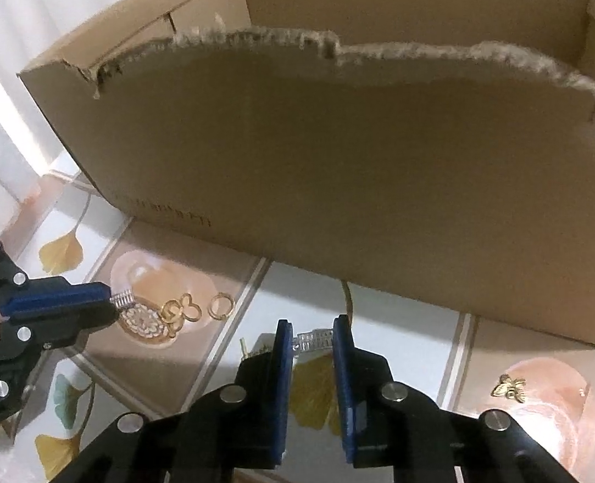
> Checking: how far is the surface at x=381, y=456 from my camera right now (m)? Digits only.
0.064
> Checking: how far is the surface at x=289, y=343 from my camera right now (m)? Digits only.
0.108
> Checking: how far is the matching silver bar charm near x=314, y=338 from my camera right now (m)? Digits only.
0.135
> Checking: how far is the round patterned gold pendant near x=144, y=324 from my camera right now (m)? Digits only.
0.150
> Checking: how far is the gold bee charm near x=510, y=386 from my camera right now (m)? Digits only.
0.107
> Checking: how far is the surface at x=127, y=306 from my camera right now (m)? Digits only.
0.157
